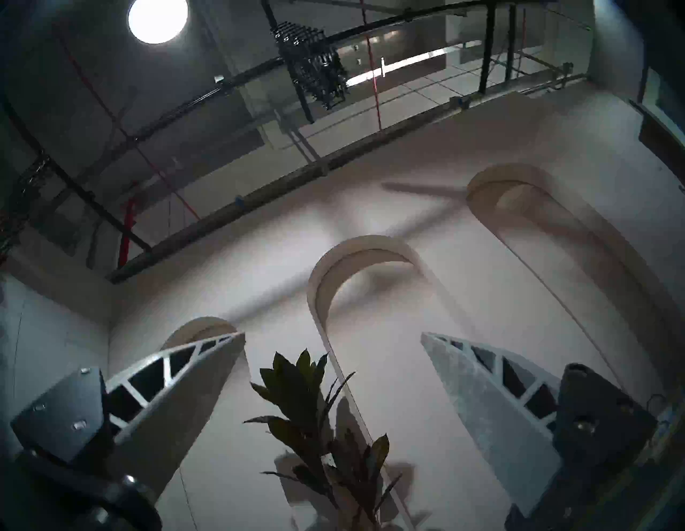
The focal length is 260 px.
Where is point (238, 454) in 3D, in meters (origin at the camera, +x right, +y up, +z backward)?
(-0.611, -1.180, -1.446)

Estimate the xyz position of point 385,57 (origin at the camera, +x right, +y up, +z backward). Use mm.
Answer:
(781, 3308, -3798)

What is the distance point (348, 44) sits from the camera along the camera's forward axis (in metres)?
3.751

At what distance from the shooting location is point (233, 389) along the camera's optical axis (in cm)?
168.0

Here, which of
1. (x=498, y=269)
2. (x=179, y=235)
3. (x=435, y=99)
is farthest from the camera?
(x=435, y=99)

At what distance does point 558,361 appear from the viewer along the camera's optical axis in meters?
1.147

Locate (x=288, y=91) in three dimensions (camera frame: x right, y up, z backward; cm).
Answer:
(-71.2, 250.0, -356.6)

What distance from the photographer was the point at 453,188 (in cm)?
189.6

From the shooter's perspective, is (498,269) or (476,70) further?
(476,70)

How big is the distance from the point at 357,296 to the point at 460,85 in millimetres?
4389

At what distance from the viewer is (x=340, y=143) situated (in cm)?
419.1

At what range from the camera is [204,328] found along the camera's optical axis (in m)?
1.924

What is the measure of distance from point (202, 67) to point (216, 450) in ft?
12.212

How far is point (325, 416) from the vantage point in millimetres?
1176

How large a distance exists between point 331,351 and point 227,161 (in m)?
3.339

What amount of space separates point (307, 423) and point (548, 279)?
170.1cm

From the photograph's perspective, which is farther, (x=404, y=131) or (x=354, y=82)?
(x=354, y=82)

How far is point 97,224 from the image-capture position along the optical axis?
3416 mm

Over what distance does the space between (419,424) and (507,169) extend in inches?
78.31

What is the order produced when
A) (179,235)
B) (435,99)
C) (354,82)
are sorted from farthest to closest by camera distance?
1. (435,99)
2. (354,82)
3. (179,235)

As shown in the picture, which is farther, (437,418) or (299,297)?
(299,297)

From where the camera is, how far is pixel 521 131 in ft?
6.751

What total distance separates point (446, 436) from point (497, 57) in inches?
217.08
